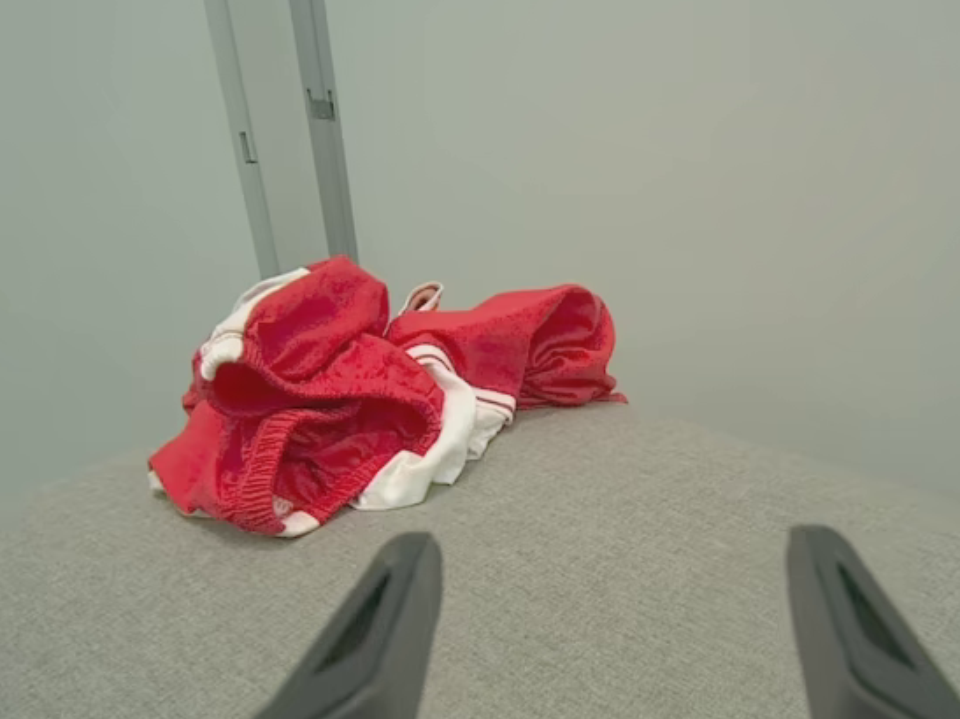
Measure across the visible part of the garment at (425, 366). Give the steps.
True size ≈ 26.0 cm
Edge pixels: (180, 433), (608, 317)
Apparent size = √((608 - 180)² + (433 - 317)²) = 443 px
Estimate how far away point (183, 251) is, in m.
1.007
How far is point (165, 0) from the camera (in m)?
0.910
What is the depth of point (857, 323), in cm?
72.5
